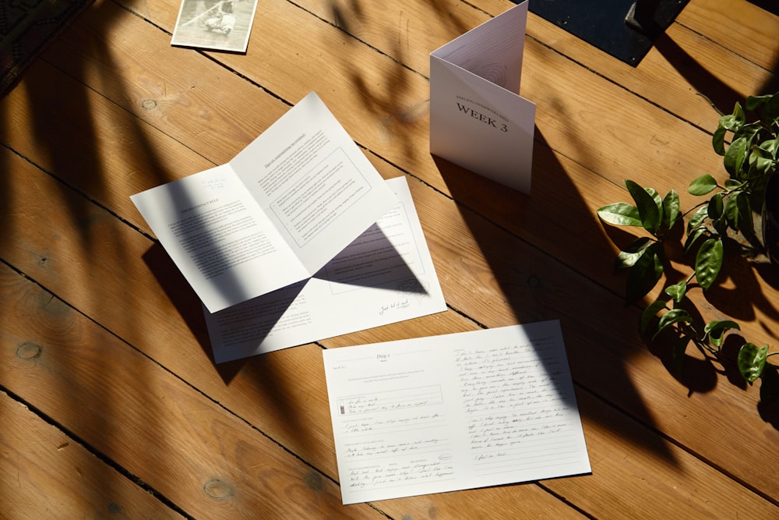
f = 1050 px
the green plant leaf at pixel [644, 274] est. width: 0.03 m
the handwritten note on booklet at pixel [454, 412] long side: 0.28 m
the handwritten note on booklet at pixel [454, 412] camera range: 1.21 m
